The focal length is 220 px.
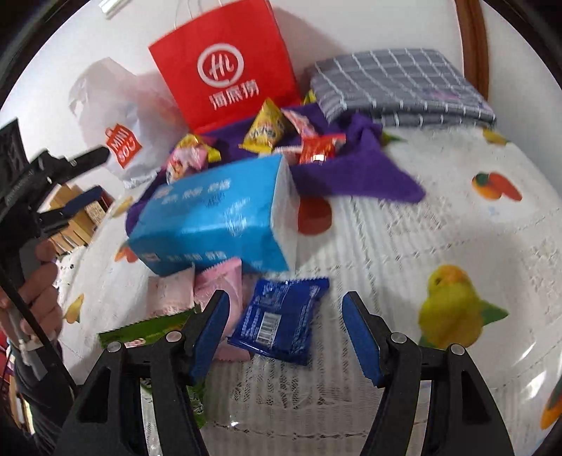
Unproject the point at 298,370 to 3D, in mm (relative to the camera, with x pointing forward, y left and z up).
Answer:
(116, -8, -81)

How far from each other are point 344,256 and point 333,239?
1.9 cm

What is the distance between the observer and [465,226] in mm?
140

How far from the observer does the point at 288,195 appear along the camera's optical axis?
0.576ft

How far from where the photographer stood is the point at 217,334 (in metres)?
0.09

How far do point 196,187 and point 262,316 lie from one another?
122 millimetres

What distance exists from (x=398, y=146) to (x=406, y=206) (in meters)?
0.11

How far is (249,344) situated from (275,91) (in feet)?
1.24

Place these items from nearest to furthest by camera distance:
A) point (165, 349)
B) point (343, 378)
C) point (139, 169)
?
point (165, 349) < point (343, 378) < point (139, 169)

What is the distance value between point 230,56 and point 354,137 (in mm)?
254

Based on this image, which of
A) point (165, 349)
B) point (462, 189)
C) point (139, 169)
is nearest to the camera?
point (165, 349)

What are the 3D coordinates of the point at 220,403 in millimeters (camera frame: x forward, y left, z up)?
(109, 44, -111)

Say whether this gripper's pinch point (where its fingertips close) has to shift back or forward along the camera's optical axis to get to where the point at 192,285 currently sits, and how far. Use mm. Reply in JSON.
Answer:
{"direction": "forward", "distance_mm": 29}

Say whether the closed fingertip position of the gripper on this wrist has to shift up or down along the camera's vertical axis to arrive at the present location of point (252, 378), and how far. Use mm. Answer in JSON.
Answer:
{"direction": "down", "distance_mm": 54}

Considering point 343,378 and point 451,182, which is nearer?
point 343,378

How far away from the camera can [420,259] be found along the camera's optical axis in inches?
5.47

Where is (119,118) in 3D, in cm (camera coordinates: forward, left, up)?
(28.4, 32.8, 24.0)

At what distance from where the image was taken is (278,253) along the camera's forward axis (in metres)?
0.15

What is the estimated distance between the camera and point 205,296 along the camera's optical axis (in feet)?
0.49

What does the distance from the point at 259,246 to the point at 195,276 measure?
0.07 metres

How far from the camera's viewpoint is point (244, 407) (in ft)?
0.35

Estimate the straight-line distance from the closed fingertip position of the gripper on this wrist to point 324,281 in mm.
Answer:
33

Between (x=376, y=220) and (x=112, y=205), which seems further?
(x=112, y=205)

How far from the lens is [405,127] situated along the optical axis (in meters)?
0.26

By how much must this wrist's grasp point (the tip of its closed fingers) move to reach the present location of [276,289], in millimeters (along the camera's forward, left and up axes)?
(14, 7, 2)

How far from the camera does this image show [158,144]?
1.187 feet
